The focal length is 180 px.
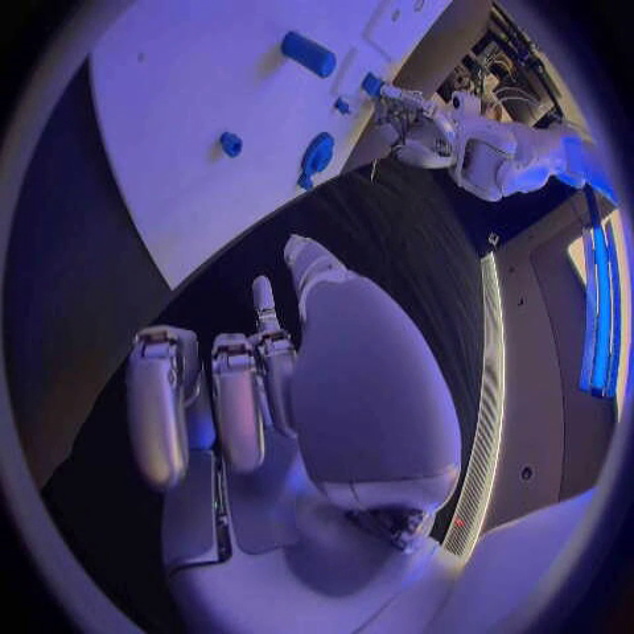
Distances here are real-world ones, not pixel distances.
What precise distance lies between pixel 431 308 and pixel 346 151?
103.9 centimetres

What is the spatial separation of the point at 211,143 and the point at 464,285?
191.3 centimetres

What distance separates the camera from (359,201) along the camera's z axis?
0.945 meters

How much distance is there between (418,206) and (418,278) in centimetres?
62.6

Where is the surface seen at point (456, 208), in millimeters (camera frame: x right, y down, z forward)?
(1812, -1100, 1650)

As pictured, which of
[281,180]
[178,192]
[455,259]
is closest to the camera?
[178,192]

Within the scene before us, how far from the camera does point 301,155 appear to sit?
8.25 inches

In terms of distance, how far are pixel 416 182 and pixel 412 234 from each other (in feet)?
2.251

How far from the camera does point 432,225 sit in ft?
4.195

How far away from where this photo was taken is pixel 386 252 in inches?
37.27

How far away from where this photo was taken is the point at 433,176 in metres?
1.618

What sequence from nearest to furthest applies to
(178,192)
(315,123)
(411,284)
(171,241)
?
1. (178,192)
2. (171,241)
3. (315,123)
4. (411,284)

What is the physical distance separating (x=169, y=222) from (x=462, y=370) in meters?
1.621

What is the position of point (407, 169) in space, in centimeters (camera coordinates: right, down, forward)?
(91.3, -113.3, 134.8)

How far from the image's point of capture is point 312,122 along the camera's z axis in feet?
0.552

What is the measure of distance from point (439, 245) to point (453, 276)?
0.253 meters

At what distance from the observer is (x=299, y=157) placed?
0.691ft

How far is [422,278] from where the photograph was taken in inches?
41.10

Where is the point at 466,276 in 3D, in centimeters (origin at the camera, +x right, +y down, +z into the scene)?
(153.4, -32.2, 136.0)

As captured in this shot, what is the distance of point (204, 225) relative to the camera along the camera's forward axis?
16.0cm

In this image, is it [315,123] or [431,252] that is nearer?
[315,123]

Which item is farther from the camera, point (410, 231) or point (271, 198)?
point (410, 231)

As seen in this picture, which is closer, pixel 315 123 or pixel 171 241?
pixel 171 241
